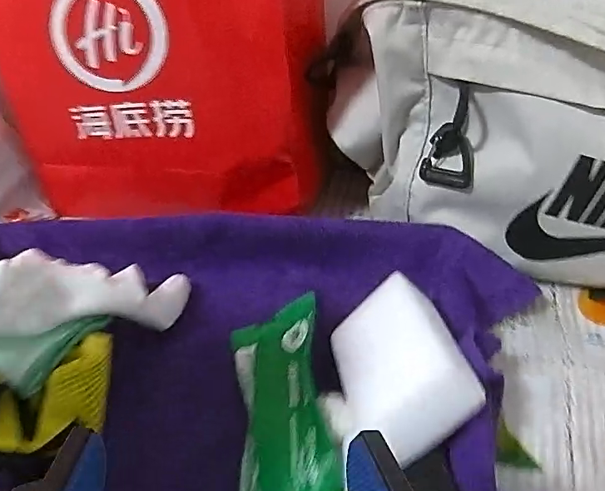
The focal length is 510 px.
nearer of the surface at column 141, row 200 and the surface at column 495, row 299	The surface at column 495, row 299.
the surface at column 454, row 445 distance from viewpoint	0.205 m.
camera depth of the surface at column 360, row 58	0.345 m.
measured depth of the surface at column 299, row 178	0.347 m.
